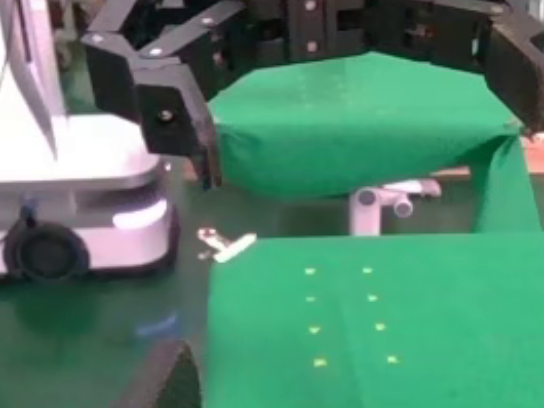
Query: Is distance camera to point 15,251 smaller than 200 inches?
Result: yes
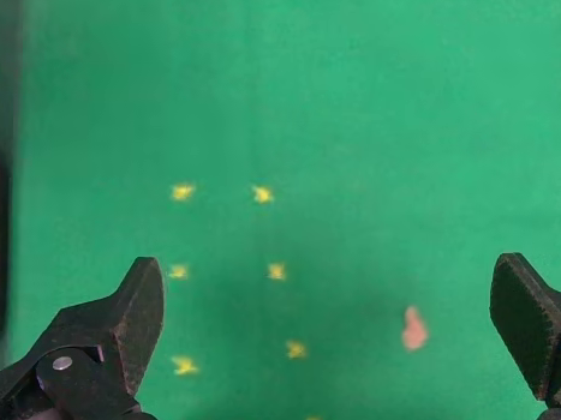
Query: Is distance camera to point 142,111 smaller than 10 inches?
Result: no
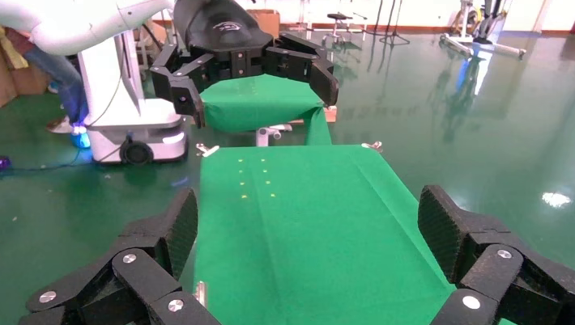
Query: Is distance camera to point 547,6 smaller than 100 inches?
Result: no
